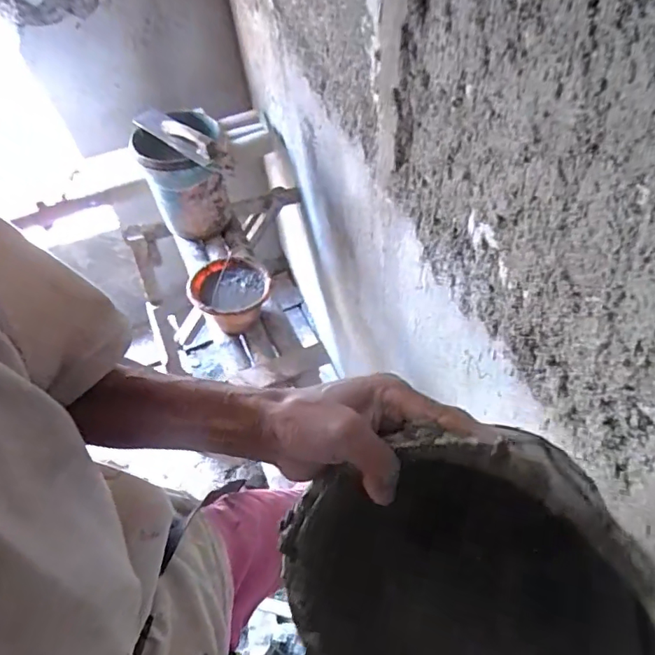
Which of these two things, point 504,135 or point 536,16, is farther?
point 504,135

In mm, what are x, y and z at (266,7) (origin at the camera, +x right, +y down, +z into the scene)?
(-227, -1184, 1803)

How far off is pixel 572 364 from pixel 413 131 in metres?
0.57

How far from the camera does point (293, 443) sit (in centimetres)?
30.3

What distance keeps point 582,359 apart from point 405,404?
0.58 meters

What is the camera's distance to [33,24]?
2.14 metres

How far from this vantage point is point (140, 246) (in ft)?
7.06

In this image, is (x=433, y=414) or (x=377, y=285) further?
(x=377, y=285)

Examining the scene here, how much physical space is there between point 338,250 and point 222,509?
1609mm

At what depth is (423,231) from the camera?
1.11 meters

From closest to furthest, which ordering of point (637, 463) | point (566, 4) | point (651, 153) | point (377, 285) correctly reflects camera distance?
point (651, 153)
point (566, 4)
point (637, 463)
point (377, 285)

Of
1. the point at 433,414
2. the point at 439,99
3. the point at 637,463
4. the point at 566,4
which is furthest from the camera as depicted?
the point at 439,99

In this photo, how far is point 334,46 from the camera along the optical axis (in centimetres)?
128.6

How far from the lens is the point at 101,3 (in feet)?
7.04

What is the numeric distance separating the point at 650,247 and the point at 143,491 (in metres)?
0.61

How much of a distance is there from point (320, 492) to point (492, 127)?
671mm

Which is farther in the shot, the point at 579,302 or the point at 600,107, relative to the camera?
the point at 579,302

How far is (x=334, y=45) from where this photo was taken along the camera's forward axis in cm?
128.2

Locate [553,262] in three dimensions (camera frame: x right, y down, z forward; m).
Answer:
(0.343, -0.100, 0.742)

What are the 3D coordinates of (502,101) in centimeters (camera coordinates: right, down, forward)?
(25.8, -33.4, 72.1)

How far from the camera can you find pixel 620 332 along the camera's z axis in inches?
26.12

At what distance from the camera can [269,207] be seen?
7.557 ft

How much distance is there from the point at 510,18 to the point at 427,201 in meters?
0.42
